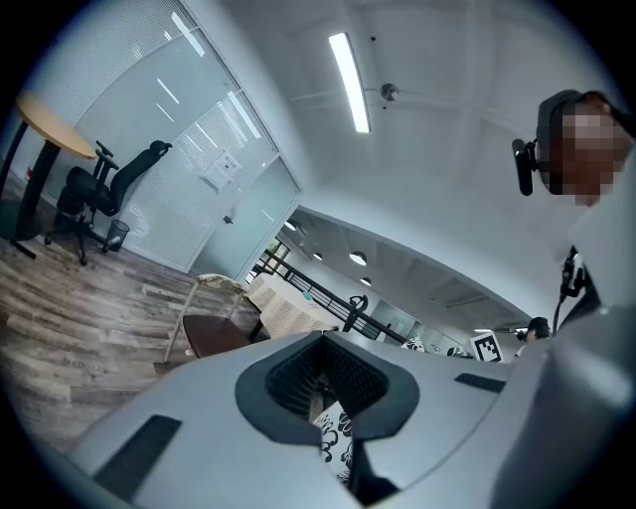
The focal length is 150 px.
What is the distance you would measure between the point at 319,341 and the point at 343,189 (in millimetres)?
3186

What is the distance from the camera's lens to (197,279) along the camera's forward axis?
0.656 metres

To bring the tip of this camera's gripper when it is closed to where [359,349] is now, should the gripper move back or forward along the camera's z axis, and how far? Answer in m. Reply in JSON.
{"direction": "back", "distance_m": 0.030}

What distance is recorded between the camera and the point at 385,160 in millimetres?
2549

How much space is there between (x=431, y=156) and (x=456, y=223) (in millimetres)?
1184

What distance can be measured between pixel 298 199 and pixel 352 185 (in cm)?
114.1

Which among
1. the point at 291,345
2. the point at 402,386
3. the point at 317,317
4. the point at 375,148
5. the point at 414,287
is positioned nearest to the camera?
the point at 402,386

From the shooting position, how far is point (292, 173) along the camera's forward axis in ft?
8.520

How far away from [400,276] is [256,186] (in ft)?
17.147

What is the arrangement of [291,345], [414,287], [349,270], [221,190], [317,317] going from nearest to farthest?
[291,345] < [317,317] < [221,190] < [414,287] < [349,270]

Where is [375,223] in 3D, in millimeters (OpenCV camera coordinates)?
(891, -522, 2333)

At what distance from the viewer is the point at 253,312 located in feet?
7.248

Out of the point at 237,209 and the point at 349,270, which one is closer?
the point at 237,209

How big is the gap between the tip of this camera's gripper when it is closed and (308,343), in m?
0.027

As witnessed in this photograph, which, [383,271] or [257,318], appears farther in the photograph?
[383,271]

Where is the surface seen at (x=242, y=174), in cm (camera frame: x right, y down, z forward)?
(-113.7, -119.7, 193.0)

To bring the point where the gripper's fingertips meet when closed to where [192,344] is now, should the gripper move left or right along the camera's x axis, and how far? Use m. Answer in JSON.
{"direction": "left", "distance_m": 0.577}

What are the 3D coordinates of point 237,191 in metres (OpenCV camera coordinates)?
(-1.235, -0.954, 1.981)

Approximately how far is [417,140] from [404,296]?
5.464 m

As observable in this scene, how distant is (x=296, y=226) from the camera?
558.6cm

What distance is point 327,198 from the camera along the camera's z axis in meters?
2.941

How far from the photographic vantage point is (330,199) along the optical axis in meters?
2.898

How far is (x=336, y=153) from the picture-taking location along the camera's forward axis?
2.887 metres

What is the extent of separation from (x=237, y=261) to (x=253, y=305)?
85.1cm

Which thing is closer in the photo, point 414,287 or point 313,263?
point 414,287

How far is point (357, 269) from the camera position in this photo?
6.311 meters

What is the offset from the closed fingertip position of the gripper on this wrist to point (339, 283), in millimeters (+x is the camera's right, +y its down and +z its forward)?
(848, 1211, 6474)
